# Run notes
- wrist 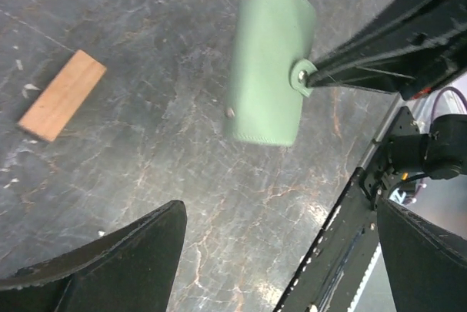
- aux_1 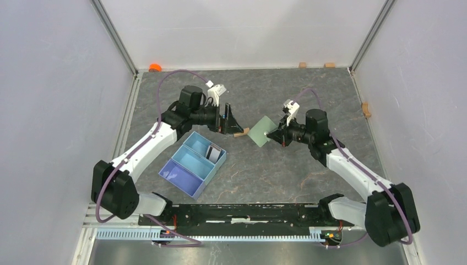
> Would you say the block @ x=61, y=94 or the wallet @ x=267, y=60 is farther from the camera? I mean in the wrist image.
block
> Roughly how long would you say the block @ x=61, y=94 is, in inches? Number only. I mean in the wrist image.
3.0
